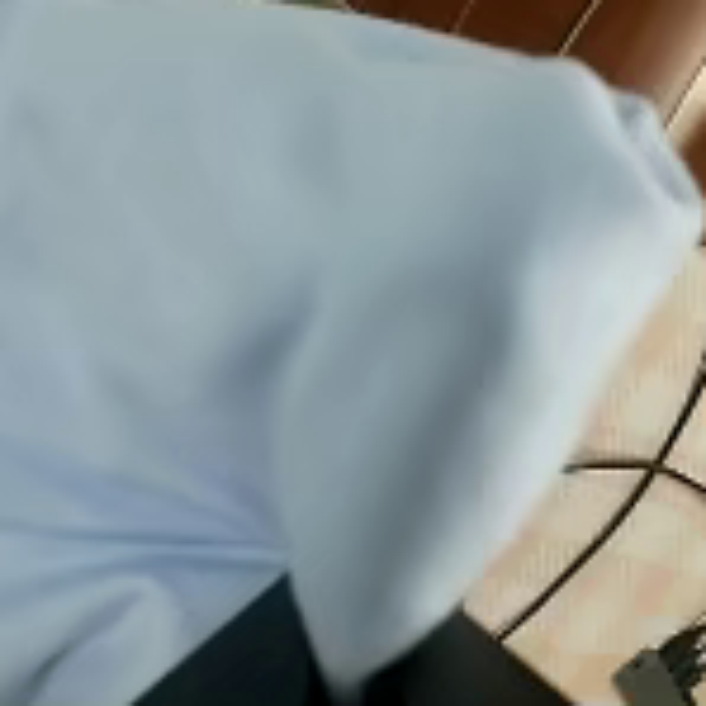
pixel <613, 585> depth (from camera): 27.0 in
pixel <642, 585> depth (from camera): 27.7 in
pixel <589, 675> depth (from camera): 28.1 in
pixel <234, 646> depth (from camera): 5.8 in
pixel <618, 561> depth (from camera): 26.8 in
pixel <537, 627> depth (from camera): 26.1 in
